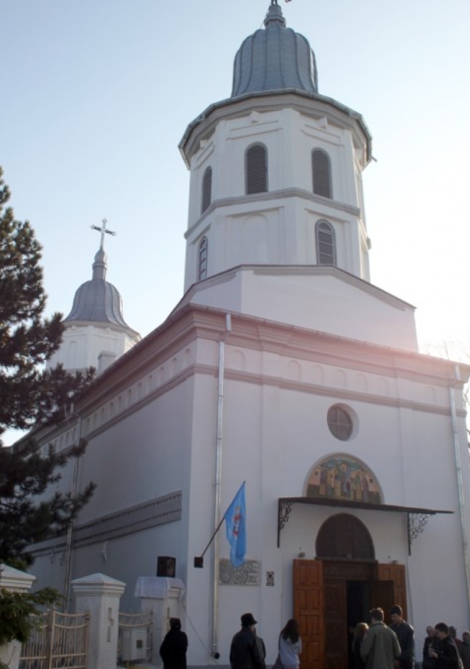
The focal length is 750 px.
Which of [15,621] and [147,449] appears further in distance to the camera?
[147,449]

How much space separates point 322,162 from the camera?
2122 centimetres

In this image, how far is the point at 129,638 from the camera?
12285 millimetres

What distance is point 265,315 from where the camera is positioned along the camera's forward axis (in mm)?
17594

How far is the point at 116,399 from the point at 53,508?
4876 mm

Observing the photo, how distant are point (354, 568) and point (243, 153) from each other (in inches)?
454

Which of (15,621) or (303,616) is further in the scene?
(303,616)

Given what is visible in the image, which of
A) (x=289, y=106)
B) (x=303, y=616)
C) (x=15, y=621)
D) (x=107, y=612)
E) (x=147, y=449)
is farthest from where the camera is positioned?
(x=289, y=106)

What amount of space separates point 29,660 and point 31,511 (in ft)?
17.2

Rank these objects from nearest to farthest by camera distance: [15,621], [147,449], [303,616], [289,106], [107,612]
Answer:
[15,621]
[107,612]
[303,616]
[147,449]
[289,106]

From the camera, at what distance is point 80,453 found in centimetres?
1744

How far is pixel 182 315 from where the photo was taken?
15694 millimetres

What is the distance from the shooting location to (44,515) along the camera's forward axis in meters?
14.9

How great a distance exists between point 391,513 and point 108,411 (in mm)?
8162

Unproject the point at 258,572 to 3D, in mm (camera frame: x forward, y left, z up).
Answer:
(14500, -463, -4569)

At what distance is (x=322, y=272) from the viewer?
736 inches

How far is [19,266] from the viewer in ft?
53.3

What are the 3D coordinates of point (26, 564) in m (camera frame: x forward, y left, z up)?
(10.74, 2.96, -3.25)

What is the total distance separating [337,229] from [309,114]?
3633 millimetres

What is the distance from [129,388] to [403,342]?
23.4 feet

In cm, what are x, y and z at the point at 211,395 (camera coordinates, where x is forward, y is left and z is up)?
(1541, 49, -125)

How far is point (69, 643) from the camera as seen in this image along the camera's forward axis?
423 inches

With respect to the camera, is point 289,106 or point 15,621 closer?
point 15,621
